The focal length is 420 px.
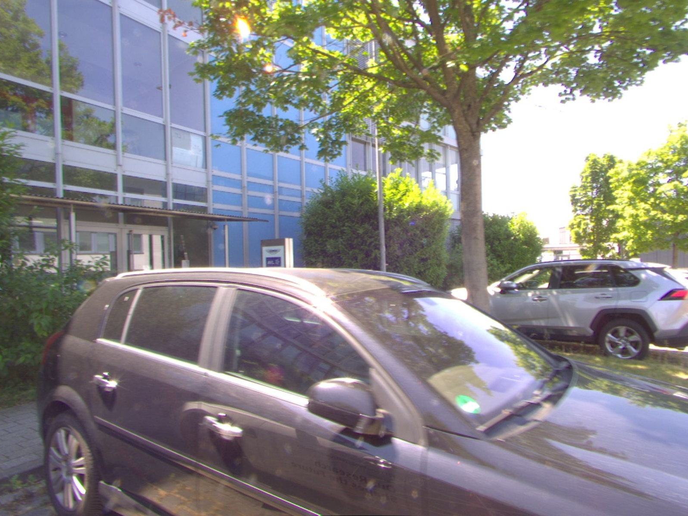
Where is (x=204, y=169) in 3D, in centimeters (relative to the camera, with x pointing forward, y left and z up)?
(1166, 379, 229)

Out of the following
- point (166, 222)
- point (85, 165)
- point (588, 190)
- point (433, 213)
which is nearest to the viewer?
point (85, 165)

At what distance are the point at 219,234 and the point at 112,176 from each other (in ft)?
9.53

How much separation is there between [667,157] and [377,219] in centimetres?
1746

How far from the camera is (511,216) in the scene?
1882 centimetres

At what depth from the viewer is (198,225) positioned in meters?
12.1

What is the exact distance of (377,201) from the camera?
36.5 ft

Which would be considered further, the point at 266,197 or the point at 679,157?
the point at 679,157

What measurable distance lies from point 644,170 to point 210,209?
67.0 ft

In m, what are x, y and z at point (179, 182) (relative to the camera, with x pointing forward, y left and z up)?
(11.04, 4.20, 1.86)

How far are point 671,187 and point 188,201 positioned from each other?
21194mm

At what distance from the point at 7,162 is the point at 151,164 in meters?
5.31

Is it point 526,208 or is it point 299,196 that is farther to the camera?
point 526,208

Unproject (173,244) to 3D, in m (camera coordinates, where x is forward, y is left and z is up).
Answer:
(10.76, 4.26, 0.31)

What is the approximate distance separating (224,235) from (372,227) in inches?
168

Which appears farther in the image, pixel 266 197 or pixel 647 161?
pixel 647 161

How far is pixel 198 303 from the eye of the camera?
2208mm

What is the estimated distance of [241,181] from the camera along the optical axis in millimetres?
12652

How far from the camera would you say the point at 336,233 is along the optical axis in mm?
11315

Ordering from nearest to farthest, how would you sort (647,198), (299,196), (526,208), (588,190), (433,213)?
(433,213) < (299,196) < (526,208) < (647,198) < (588,190)

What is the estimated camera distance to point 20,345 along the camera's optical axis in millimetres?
5250

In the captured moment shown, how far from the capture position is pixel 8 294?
5.32m

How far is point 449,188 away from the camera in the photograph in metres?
21.4
